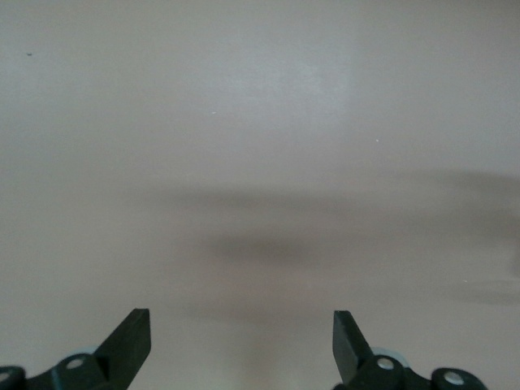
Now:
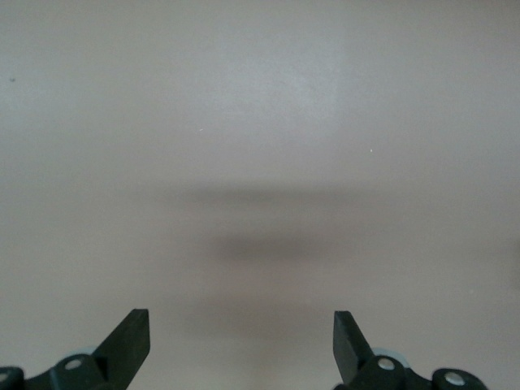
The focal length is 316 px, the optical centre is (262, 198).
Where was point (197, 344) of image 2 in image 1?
[198, 325]
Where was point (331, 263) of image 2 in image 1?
[334, 249]
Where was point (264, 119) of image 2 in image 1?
[276, 106]
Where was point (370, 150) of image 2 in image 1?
[377, 141]
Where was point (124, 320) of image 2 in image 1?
on the gripper
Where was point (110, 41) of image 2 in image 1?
[129, 20]
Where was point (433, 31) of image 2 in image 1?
[442, 28]
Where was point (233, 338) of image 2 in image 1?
[234, 320]
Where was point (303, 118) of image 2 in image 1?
[313, 106]
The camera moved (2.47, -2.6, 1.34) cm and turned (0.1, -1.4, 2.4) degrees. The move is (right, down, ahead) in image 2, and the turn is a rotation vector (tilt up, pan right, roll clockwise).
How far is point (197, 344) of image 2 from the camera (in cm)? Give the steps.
In image 1: (198, 325)
Lens distortion: small
With the camera's turn undone = (198, 325) rotated by (-0.1, 1.4, -2.4) degrees = (211, 327)
Disparity in y = 327 - 344 = -17 px
Pixels from centre = 327 - 198 = 129 px
Depth = (focal length * move down - pixels from centre * move ahead) / disparity = (316 * (-2.6) - 129 * 1.34) / (-17) = (-821.6 - 172.86) / (-17) = -994.46 / (-17) = 58.5 cm
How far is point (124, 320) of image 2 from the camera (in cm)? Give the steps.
In image 1: it moves with the camera, so can't triangulate
Depth by eye ≈ 13.5 cm
